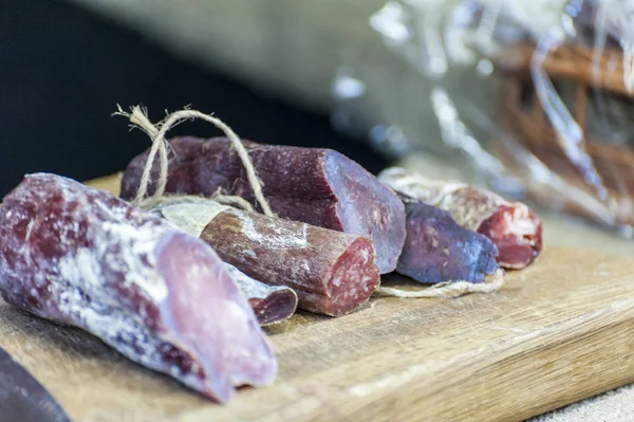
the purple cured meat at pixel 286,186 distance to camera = 0.75 m
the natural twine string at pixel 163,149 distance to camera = 0.75 m
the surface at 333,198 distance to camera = 0.73 m
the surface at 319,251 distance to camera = 0.70 m
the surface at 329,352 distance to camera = 0.66 m
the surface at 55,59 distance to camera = 0.86 m
